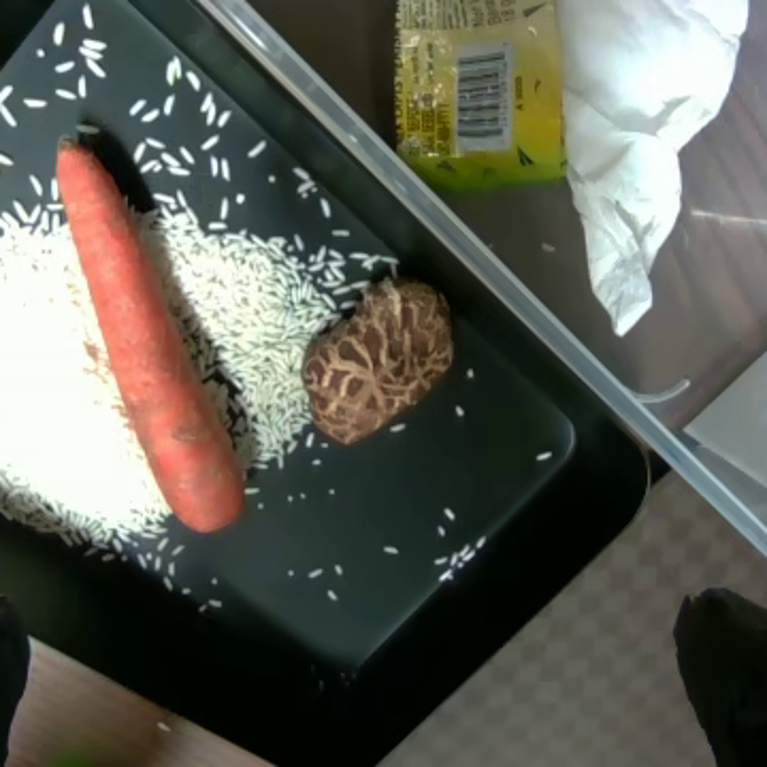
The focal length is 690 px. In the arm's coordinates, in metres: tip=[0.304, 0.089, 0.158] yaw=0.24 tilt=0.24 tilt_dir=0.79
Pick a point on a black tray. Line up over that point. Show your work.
Black tray: at (309, 674)
Spot straight below the gripper: (258, 330)
Offset right in the image ≈ 0.017 m
Offset up in the image ≈ -0.161 m
Image right, in the arm's axes = (cos(yaw), sin(yaw)) = (cos(0.24), sin(0.24)) = (0.971, 0.238)
Image up, in the arm's axes = (-sin(yaw), cos(yaw)) = (-0.238, 0.971)
Move = offset right · image right + offset up · image up = 0.017 · (0.971, 0.238) + (-0.161) · (-0.238, 0.971) = (0.055, -0.152) m
New position = tip + move = (0.304, 0.089) + (0.055, -0.152) = (0.359, -0.063) m
Distance to move = √(0.055² + (-0.152)²) = 0.162 m
Already lined up (within 0.02 m)? 0.162 ≥ 0.02, so no
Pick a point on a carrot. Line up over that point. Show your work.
Carrot: at (182, 435)
Spot straight below the gripper: (258, 330)
Offset right in the image ≈ -0.028 m
Offset up in the image ≈ -0.028 m
Image right, in the arm's axes = (cos(yaw), sin(yaw)) = (cos(0.24), sin(0.24)) = (0.971, 0.238)
Image up, in the arm's axes = (-sin(yaw), cos(yaw)) = (-0.238, 0.971)
Move = offset right · image right + offset up · image up = -0.028 · (0.971, 0.238) + (-0.028) · (-0.238, 0.971) = (-0.021, -0.034) m
New position = tip + move = (0.304, 0.089) + (-0.021, -0.034) = (0.283, 0.055) m
Distance to move = √((-0.021)² + (-0.034)²) = 0.040 m
Already lined up (within 0.02 m)? 0.040 ≥ 0.02, so no
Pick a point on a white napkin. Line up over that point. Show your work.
White napkin: at (650, 50)
Spot straight below the gripper: (258, 330)
Offset right in the image ≈ 0.126 m
Offset up in the image ≈ 0.093 m
Image right, in the arm's axes = (cos(yaw), sin(yaw)) = (cos(0.24), sin(0.24)) = (0.971, 0.238)
Image up, in the arm's axes = (-sin(yaw), cos(yaw)) = (-0.238, 0.971)
Move = offset right · image right + offset up · image up = 0.126 · (0.971, 0.238) + 0.093 · (-0.238, 0.971) = (0.100, 0.120) m
New position = tip + move = (0.304, 0.089) + (0.100, 0.120) = (0.404, 0.209) m
Distance to move = √(0.100² + 0.120²) = 0.156 m
Already lined up (within 0.02 m)? 0.156 ≥ 0.02, so no
